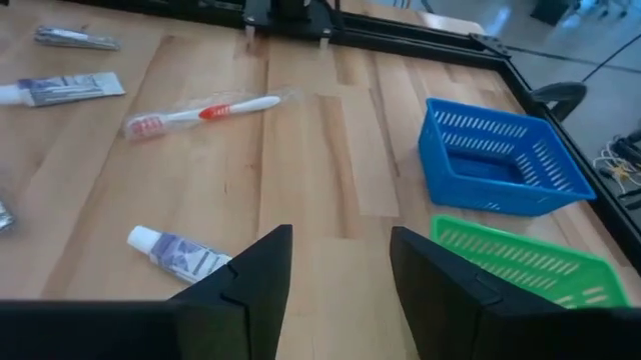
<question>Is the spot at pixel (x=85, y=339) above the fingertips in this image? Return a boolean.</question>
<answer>False</answer>
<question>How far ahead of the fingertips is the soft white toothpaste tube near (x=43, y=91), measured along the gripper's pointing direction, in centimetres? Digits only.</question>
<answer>21.2</answer>
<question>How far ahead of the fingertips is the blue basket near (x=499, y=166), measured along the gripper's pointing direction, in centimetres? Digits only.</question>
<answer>27.4</answer>
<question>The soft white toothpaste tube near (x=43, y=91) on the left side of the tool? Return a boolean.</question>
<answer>True</answer>
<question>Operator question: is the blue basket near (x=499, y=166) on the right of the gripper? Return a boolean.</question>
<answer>True</answer>
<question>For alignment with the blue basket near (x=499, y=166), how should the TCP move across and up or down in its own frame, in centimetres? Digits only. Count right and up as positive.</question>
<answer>(20.6, -6.3)</answer>
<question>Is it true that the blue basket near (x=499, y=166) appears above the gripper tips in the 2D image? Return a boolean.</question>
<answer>True</answer>
